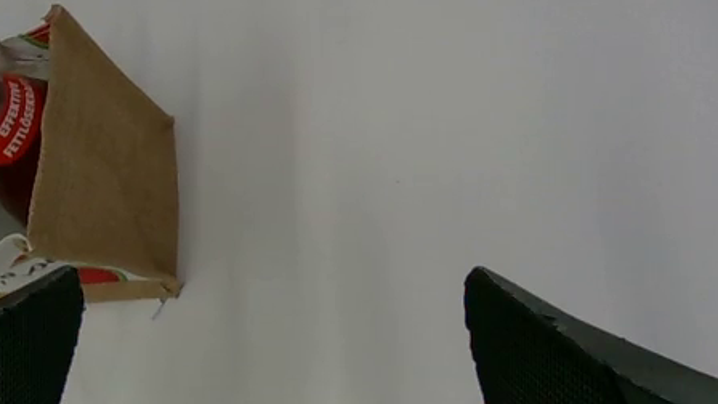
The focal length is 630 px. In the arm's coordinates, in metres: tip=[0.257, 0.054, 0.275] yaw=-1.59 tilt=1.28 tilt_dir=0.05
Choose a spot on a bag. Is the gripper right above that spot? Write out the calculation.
Bag: at (104, 189)
Spot straight below the gripper: (370, 387)
Offset right in the image ~ -0.138 m
Offset up in the image ~ 0.103 m
Image right, in the arm's axes = (cos(yaw), sin(yaw)) = (cos(-1.59), sin(-1.59)) = (-0.019, -1.000)
Image up, in the arm's axes = (-sin(yaw), cos(yaw)) = (1.000, -0.019)
Move = offset right * image right + offset up * image up = -0.138 * (-0.019, -1.000) + 0.103 * (1.000, -0.019) = (0.106, 0.136) m
Target = tip + move = (0.257, 0.054) + (0.106, 0.136) = (0.363, 0.190) m
Distance to move = sqrt(0.106**2 + 0.136**2) = 0.172 m
Lined up (within 0.02 m)? 0.172 >= 0.02, so no
